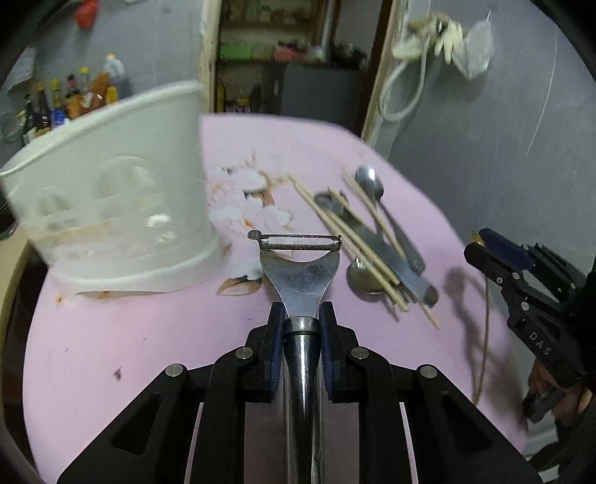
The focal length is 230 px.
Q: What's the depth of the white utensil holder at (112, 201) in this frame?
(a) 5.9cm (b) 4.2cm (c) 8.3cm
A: (c)
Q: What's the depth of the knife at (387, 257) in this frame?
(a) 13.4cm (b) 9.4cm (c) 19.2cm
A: (c)
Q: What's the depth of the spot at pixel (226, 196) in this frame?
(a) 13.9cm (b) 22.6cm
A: (b)
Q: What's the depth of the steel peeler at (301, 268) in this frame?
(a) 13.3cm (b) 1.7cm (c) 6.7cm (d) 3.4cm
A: (a)
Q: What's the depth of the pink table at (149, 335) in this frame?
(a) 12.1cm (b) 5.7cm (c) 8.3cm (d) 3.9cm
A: (a)
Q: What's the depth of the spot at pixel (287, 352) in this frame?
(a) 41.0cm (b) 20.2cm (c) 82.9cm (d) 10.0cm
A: (d)
